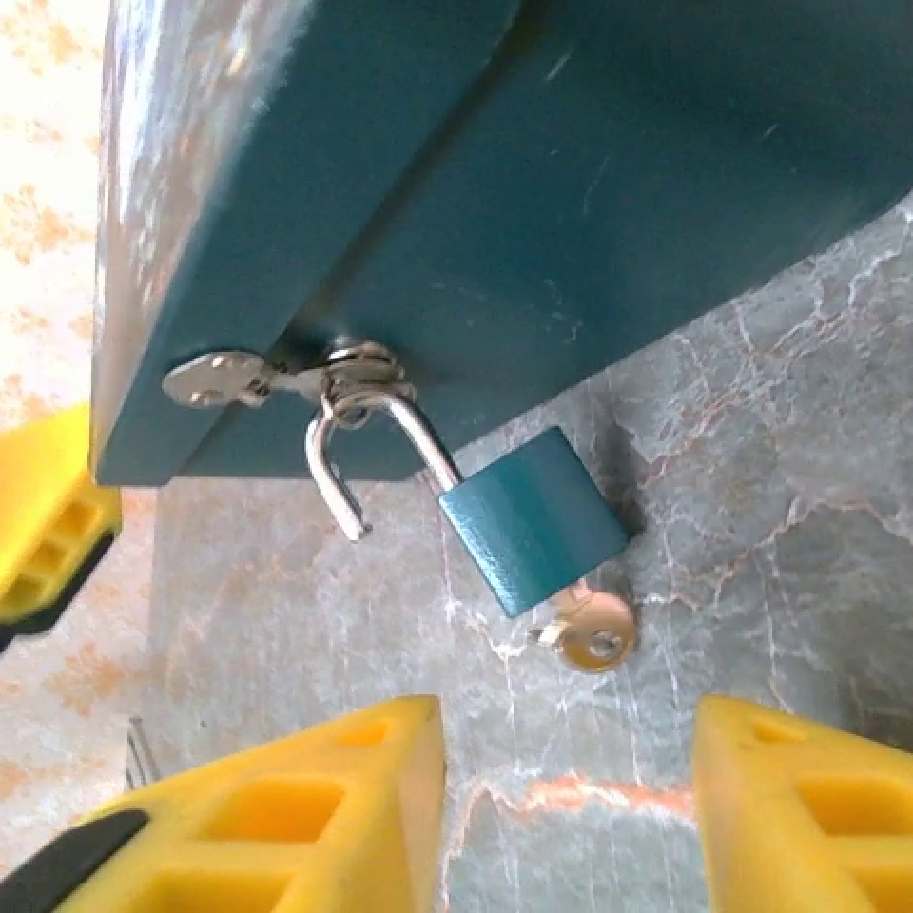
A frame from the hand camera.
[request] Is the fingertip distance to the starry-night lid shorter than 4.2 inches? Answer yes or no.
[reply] yes
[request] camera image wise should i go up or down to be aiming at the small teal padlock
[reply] The answer is up.
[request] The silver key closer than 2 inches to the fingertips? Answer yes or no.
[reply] yes
